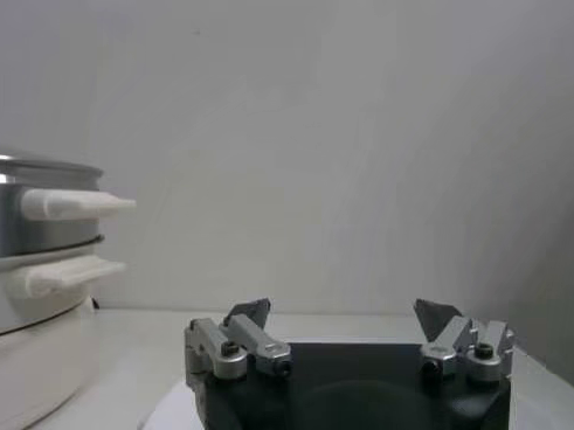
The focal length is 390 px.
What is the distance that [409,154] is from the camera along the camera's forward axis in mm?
639

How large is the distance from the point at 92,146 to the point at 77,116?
54 millimetres

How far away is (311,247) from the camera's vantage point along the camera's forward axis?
25.93 inches

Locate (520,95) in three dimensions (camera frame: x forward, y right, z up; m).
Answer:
(0.623, 0.399, 0.205)

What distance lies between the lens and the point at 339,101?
25.18 inches

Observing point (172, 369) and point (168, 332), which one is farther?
point (168, 332)

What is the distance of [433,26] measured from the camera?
623 mm

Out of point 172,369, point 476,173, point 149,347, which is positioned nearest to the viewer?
point 172,369

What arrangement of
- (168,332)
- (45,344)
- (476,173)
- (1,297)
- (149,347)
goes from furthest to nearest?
(476,173)
(168,332)
(149,347)
(45,344)
(1,297)

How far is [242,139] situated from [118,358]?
14.42 inches

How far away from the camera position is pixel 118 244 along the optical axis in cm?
67.8

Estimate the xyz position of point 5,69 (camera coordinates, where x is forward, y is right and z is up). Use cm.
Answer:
(67.2, -45.1, 23.4)

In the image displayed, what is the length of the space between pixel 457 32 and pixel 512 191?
11.22 inches

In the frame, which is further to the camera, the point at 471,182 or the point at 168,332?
the point at 471,182

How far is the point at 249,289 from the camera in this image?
26.35 inches

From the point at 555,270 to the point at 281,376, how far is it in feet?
2.288

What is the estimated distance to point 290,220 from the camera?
658mm

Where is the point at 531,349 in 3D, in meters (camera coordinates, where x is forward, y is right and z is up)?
(0.658, 0.445, -0.246)

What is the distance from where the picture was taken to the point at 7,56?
67.1cm

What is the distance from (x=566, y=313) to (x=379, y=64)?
1.818 feet

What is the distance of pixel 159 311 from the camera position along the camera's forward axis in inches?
26.06

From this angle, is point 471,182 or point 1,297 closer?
point 1,297

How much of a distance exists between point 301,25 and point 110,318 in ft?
1.819
